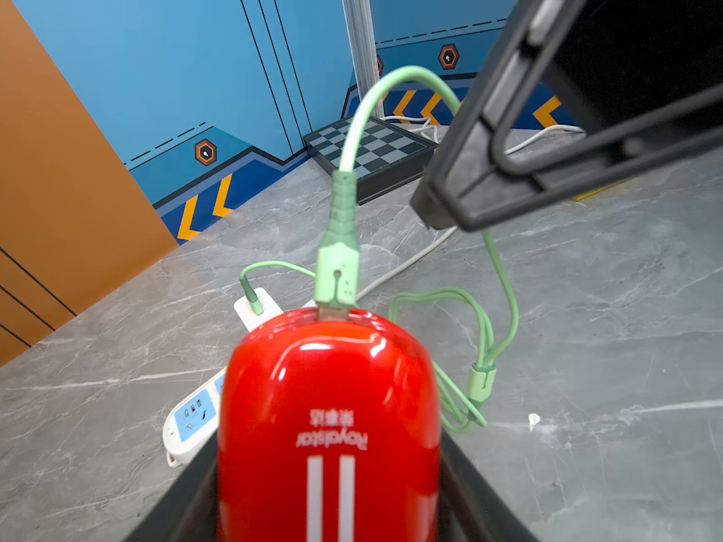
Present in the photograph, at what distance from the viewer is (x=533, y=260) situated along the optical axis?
35.5 centimetres

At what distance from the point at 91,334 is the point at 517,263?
585 millimetres

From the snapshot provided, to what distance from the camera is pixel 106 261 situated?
0.49 meters

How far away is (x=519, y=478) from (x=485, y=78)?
0.805ft

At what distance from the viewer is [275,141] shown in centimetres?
66.4

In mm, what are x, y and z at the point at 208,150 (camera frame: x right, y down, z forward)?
(-302, -220, 562)

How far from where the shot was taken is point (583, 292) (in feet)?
1.03

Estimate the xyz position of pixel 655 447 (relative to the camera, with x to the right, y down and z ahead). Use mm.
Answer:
(191, 109, 223)

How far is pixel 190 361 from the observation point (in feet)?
1.14

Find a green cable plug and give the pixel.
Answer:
[337, 272]

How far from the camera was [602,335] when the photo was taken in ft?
0.93

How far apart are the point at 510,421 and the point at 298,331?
0.24 metres

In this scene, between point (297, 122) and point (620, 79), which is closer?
point (620, 79)

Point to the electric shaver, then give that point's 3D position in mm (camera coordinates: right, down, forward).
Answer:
[328, 412], at (-7, 28, 64)

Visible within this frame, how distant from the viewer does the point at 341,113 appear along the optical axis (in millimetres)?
780

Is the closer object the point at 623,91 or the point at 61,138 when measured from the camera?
the point at 623,91

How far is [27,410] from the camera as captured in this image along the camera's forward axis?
0.34 metres

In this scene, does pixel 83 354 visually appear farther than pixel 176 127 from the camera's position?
No

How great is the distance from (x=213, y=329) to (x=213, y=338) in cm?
1.4
